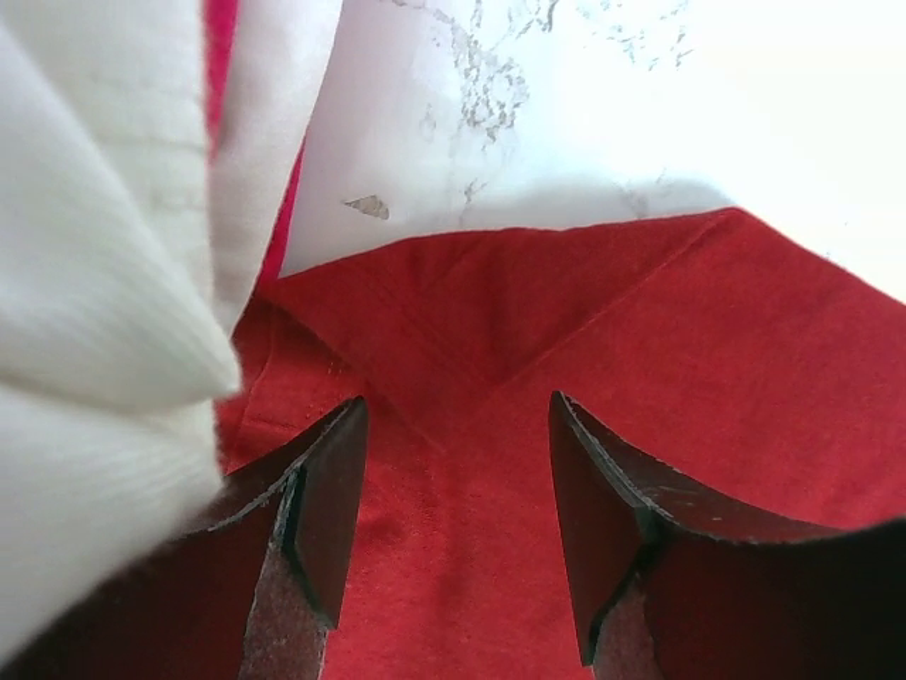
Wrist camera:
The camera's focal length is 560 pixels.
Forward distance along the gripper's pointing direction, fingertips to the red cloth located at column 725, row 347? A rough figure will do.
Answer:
About 2 centimetres.
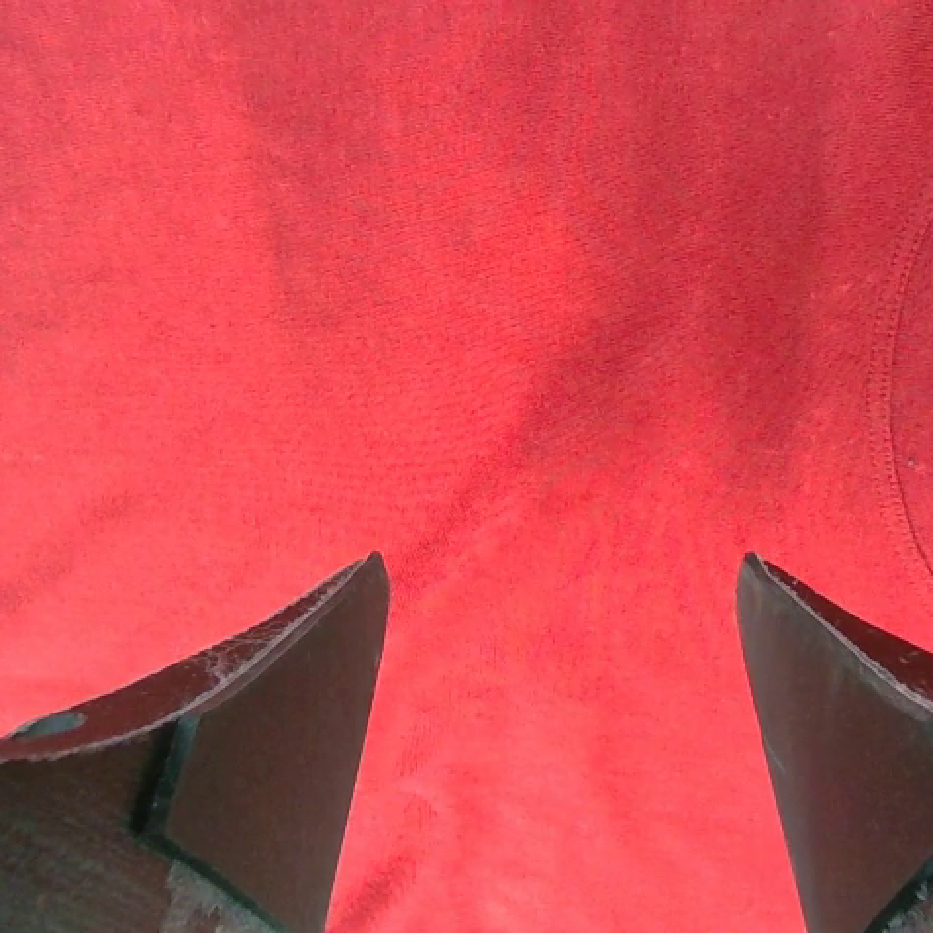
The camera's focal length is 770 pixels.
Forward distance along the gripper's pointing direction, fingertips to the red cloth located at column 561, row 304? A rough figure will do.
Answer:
About 7 centimetres.
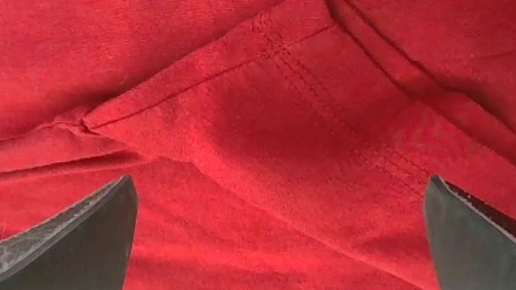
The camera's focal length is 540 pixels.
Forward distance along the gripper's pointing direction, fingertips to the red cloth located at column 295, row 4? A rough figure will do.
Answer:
About 6 centimetres.
